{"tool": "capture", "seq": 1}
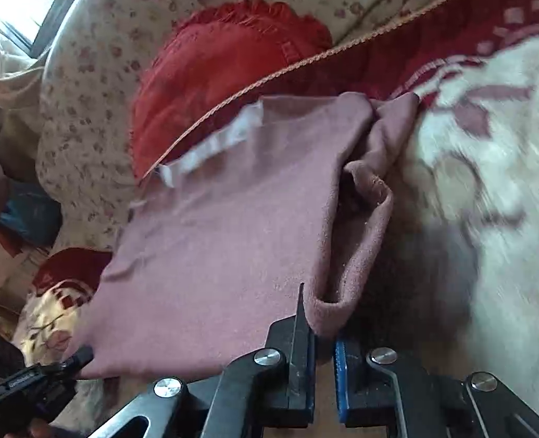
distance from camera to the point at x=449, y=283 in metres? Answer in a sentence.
That's 0.134m.
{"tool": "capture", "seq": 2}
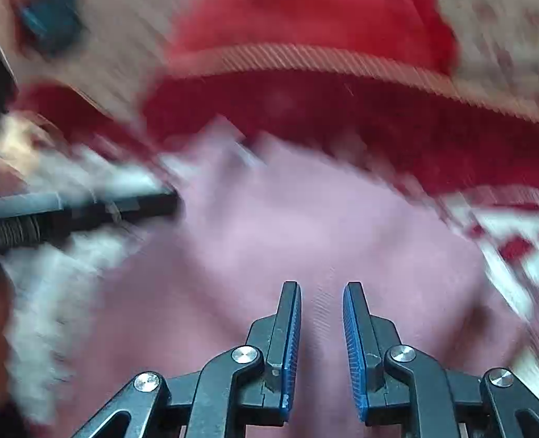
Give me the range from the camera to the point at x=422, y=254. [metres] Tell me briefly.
Maybe 0.145m.
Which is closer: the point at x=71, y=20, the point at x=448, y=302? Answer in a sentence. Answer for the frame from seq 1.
The closer one is the point at x=448, y=302.
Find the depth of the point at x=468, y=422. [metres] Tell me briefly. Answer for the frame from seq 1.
Around 0.052m.
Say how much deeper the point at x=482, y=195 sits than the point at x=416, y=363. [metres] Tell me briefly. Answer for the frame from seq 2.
By about 0.131m.
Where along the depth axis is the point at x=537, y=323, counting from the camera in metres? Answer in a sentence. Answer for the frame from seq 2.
That's 0.121m.
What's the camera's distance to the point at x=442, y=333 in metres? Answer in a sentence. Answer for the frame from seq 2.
It's about 0.113m away.
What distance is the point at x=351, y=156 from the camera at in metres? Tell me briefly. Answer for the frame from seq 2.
Roughly 0.238m from the viewpoint.
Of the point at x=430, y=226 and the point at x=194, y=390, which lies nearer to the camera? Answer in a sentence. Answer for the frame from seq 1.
That's the point at x=194, y=390.
